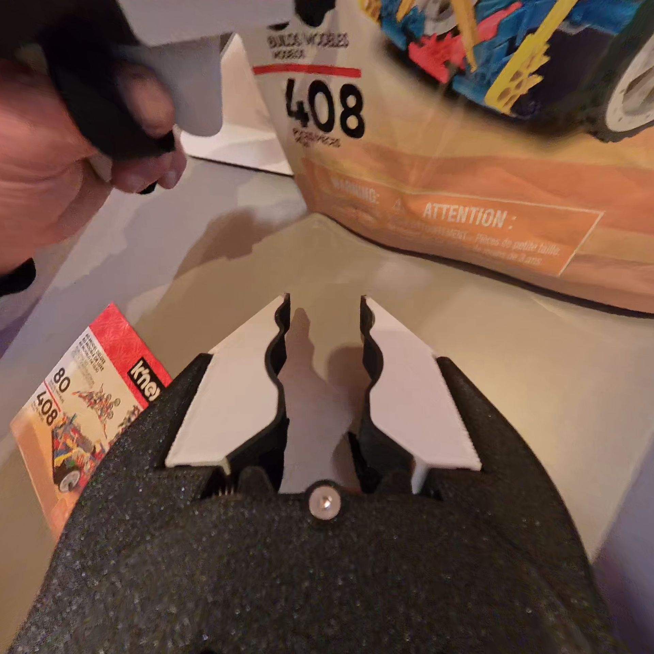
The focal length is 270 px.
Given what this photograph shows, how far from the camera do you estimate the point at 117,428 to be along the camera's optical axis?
0.692 ft

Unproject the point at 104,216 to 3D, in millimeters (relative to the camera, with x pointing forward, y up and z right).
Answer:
(283, 115, -230)

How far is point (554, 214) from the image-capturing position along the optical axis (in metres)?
0.110

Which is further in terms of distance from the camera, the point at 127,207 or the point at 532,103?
the point at 127,207

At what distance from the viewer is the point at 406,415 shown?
0.240 feet

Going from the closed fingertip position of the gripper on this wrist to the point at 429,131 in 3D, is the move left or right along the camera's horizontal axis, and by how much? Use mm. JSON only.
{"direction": "right", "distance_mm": 40}

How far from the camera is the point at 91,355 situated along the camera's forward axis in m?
0.239

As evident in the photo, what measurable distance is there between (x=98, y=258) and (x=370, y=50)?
0.296m

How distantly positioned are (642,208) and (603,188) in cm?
1.5

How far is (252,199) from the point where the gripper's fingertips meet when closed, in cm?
13.2

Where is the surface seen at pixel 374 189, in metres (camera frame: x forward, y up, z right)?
(0.143, 0.071, 0.025)

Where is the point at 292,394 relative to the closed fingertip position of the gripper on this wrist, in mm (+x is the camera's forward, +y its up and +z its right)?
(24, -58, -23)

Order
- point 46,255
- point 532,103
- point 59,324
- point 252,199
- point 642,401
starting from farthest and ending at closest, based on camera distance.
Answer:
point 46,255, point 59,324, point 252,199, point 642,401, point 532,103

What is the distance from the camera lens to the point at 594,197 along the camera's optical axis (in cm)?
10.1

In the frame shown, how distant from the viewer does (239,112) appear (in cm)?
25.1

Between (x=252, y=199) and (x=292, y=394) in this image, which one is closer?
(x=292, y=394)

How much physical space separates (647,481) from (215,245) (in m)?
0.287

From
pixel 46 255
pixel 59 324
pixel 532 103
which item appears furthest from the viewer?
pixel 46 255

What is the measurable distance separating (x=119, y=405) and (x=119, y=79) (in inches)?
8.33

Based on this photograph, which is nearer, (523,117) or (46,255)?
(523,117)

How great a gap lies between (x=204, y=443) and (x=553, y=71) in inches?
5.68

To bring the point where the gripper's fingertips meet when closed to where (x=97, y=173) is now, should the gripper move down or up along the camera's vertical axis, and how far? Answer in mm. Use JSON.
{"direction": "up", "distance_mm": 65}

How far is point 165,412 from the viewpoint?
0.073 metres

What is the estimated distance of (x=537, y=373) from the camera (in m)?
0.139

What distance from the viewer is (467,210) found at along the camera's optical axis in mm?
125

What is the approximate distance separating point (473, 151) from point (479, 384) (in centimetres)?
10.9

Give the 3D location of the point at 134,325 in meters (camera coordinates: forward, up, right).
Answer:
(0.234, 0.001, -0.164)
